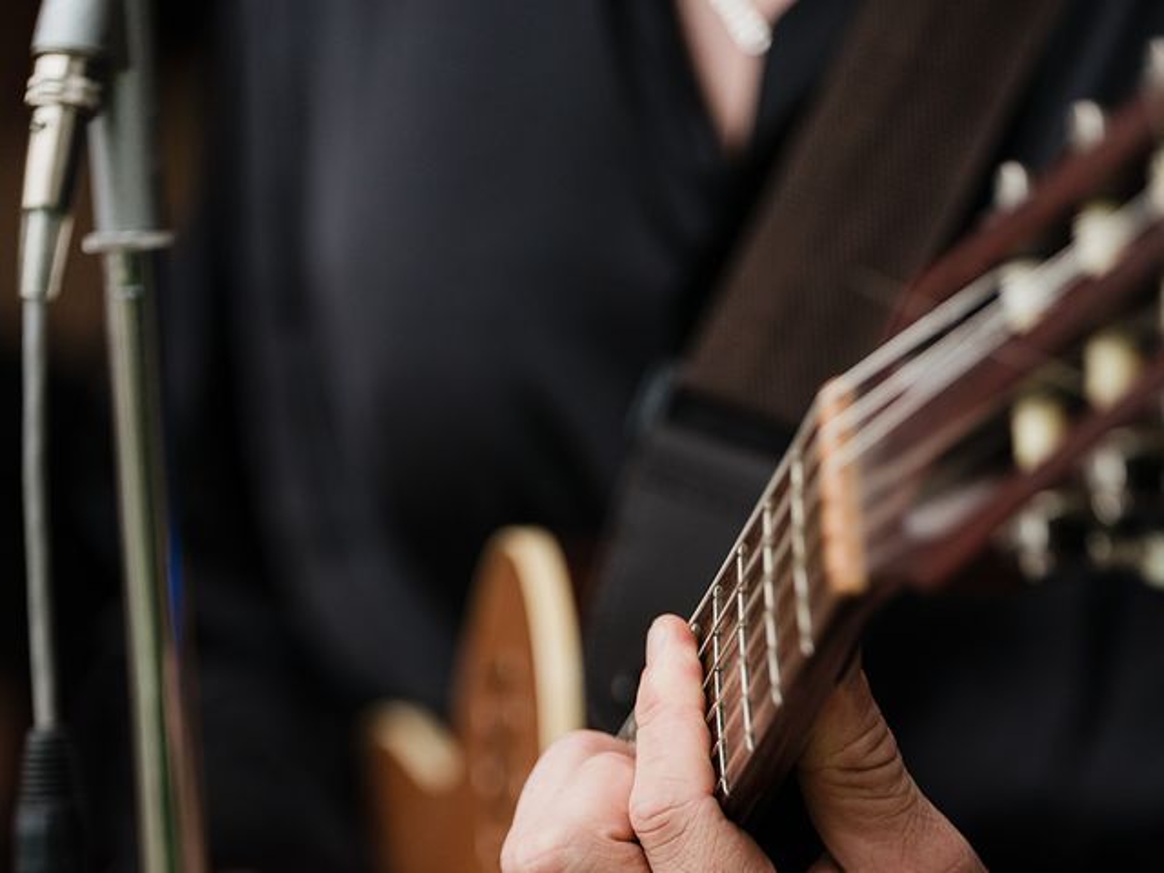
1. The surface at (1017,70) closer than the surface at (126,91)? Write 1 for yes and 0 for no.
0
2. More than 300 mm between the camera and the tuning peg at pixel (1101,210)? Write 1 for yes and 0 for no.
1
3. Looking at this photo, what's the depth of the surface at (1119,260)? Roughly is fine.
666 mm.
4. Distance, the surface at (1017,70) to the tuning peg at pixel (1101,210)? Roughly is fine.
226 mm.
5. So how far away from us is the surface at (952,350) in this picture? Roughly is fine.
712 mm.
